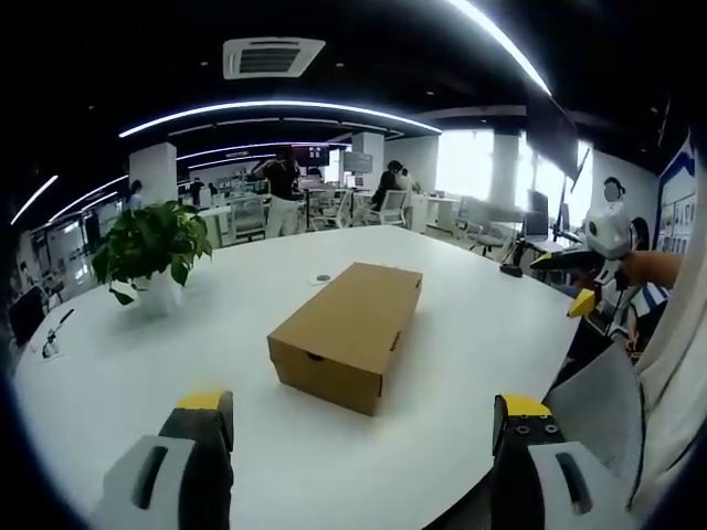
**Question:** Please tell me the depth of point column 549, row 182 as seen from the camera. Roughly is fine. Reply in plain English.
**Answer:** Seen from the camera, point column 549, row 182 lies at a depth of 287 centimeters.

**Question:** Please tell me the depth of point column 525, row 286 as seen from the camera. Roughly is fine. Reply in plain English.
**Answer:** Seen from the camera, point column 525, row 286 lies at a depth of 67 centimeters.

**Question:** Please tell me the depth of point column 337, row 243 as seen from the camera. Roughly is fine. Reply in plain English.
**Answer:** Seen from the camera, point column 337, row 243 lies at a depth of 100 centimeters.

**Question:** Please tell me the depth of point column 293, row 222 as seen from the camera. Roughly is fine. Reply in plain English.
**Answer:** Seen from the camera, point column 293, row 222 lies at a depth of 293 centimeters.

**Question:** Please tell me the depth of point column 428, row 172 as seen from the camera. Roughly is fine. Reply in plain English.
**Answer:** Seen from the camera, point column 428, row 172 lies at a depth of 489 centimeters.

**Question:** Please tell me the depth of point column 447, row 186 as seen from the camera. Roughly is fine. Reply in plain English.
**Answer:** Seen from the camera, point column 447, row 186 lies at a depth of 460 centimeters.

